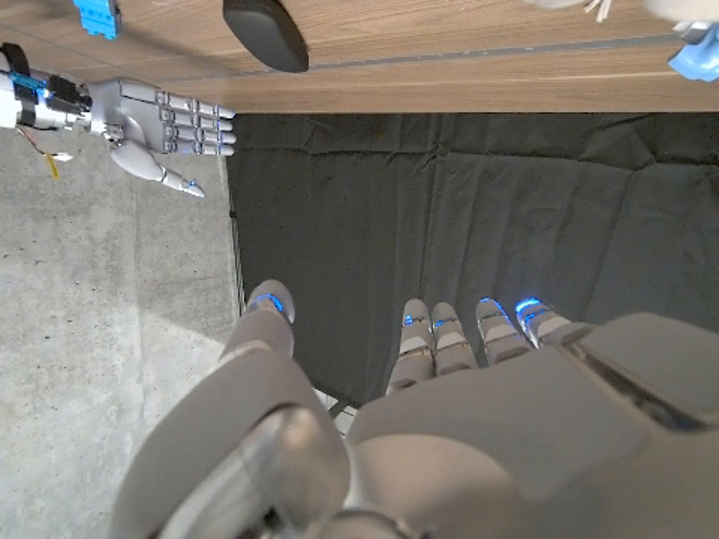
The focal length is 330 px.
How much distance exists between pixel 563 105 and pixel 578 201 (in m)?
0.19

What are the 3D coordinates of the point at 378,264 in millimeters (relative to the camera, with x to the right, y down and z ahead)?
(55, -12, 969)

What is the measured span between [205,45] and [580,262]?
0.78 m

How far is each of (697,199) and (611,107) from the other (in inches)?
9.01

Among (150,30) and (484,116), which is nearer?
(150,30)

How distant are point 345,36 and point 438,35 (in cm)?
11.7

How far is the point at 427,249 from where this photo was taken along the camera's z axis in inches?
34.57

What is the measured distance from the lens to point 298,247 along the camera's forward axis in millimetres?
1134

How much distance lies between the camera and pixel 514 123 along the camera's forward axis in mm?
719

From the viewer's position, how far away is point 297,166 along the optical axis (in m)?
1.06

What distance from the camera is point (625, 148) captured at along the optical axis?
630 millimetres

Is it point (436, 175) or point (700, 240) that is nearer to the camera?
point (700, 240)

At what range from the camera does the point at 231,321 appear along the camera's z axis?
138.0cm

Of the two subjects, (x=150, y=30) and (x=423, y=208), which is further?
(x=423, y=208)

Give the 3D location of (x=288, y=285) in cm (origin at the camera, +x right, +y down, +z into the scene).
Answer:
(-25.5, 5.5, 119.9)

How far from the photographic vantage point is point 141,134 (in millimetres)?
533

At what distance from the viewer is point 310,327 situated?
1.18m
